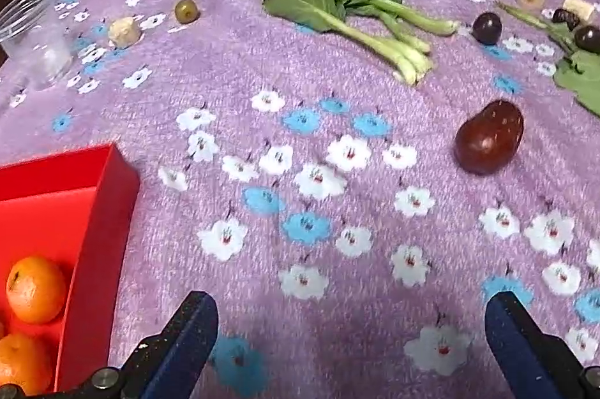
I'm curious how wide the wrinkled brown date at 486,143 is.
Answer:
A gripper closing on the wrinkled brown date at 486,143 needs an opening of about 1.2 inches.
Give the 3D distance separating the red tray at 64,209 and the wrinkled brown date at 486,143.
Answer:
The red tray at 64,209 and the wrinkled brown date at 486,143 are 9.9 inches apart.
